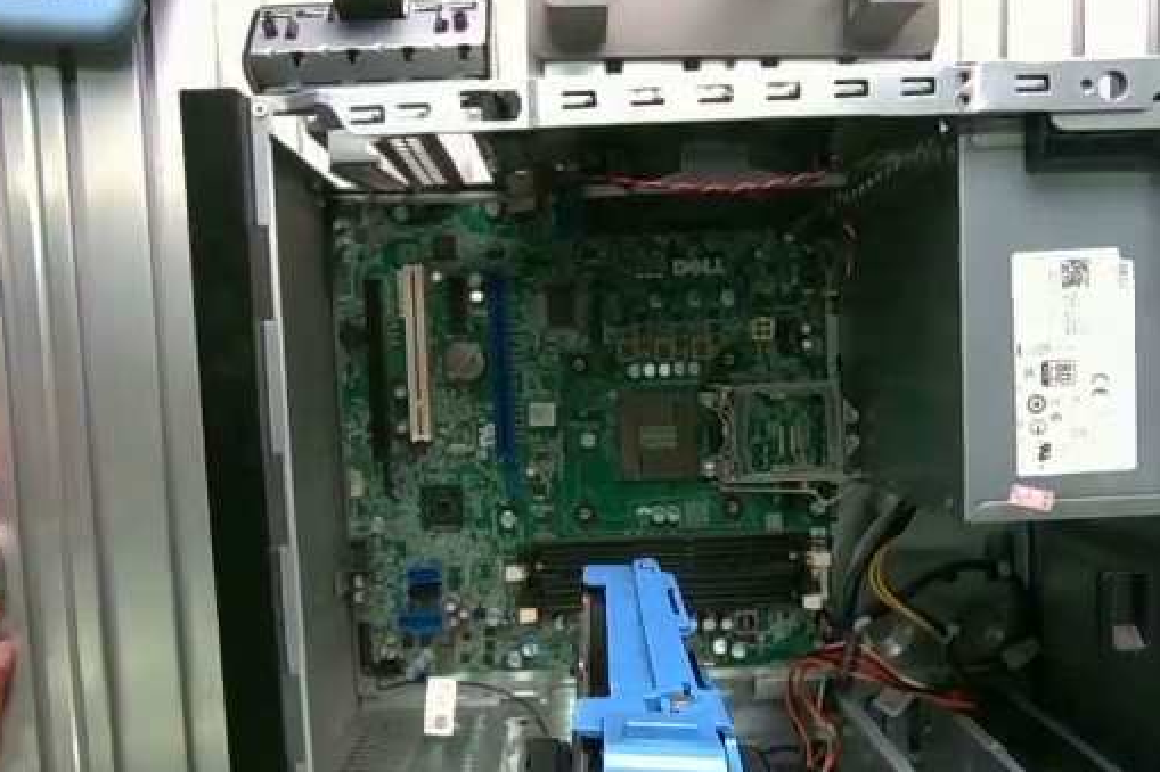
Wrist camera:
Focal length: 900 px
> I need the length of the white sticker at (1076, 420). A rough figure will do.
3 inches
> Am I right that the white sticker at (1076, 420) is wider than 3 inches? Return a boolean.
false
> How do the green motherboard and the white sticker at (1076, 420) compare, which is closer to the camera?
the white sticker
